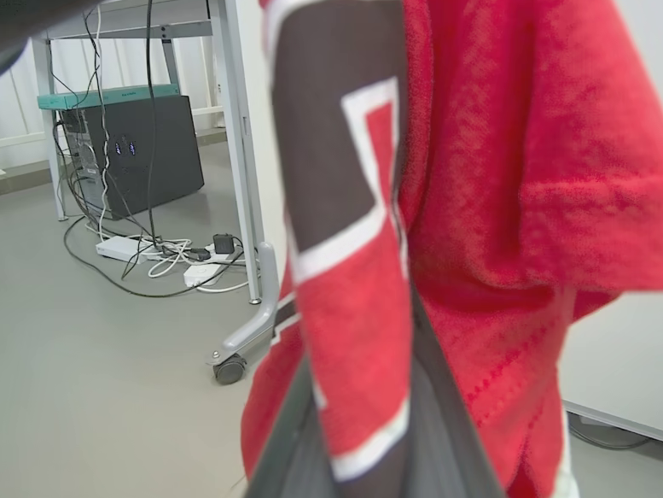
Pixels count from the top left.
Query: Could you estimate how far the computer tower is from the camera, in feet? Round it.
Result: 6 feet.
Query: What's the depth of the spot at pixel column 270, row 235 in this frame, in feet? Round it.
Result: 3 feet, roughly.
